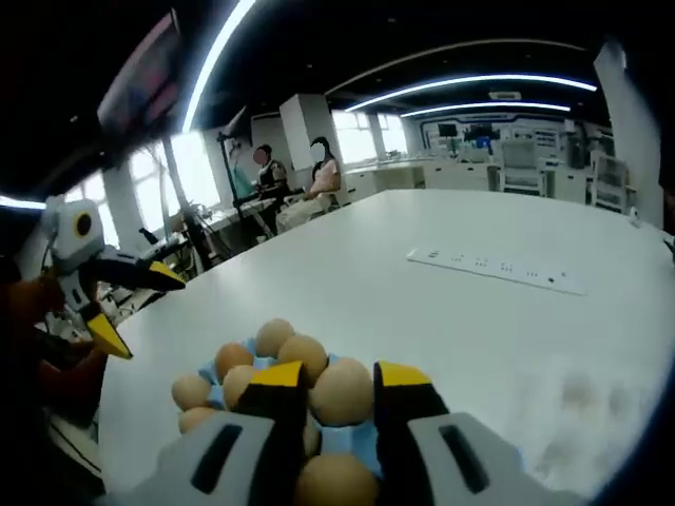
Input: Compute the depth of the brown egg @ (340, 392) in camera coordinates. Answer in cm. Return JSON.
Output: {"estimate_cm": 11.6}
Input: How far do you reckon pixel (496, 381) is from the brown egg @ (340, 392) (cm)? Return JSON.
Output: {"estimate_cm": 13.0}
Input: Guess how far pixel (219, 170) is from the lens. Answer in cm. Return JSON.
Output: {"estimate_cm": 370.9}
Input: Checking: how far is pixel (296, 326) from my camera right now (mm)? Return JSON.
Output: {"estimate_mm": 263}
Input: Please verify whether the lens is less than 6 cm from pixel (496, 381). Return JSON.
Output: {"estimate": false}
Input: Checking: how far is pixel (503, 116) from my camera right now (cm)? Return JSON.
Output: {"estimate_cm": 394.4}
